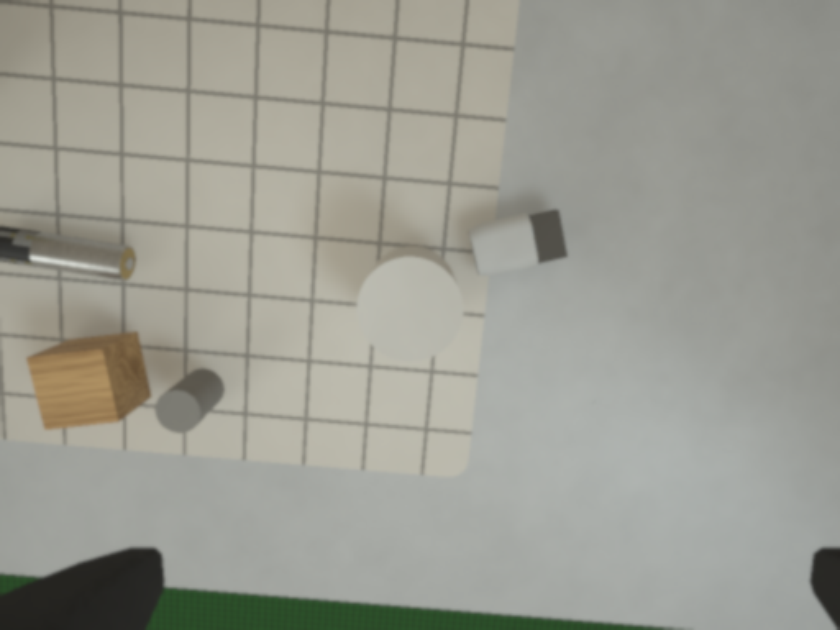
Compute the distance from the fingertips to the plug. 21.7 cm
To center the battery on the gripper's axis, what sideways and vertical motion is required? 18.7 cm to the left, 3.4 cm up
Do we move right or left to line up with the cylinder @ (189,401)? left
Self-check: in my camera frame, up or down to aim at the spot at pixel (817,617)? down
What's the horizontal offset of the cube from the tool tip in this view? 17.2 cm to the left
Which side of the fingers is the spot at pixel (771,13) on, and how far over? 15.8 cm to the right
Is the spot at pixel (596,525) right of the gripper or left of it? right
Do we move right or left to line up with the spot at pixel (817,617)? right
